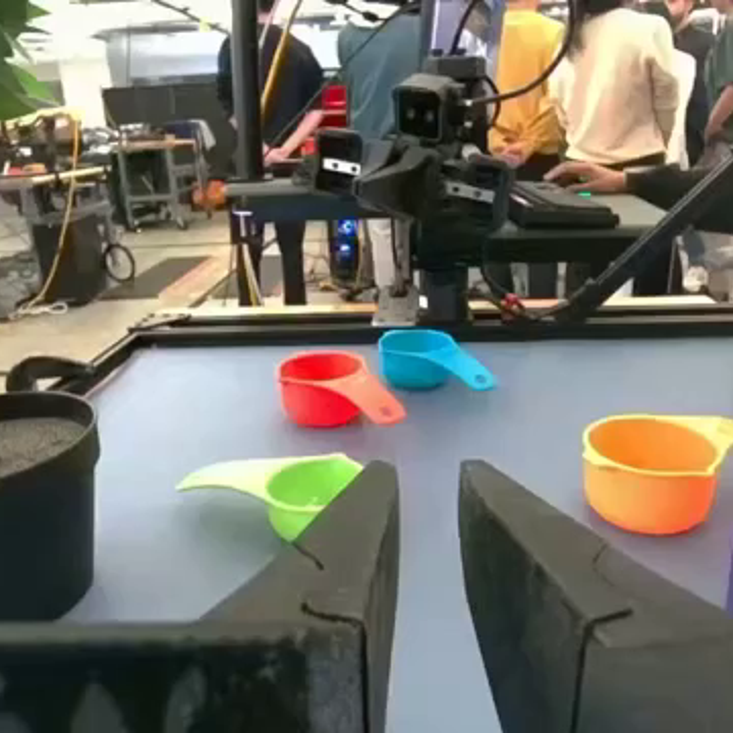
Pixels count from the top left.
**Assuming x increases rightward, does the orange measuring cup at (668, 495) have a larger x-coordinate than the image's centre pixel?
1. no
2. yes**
2.

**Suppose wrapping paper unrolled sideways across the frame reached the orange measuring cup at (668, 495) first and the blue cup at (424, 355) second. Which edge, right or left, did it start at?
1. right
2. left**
1.

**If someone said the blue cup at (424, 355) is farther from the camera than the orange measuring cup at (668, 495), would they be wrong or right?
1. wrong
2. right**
2.

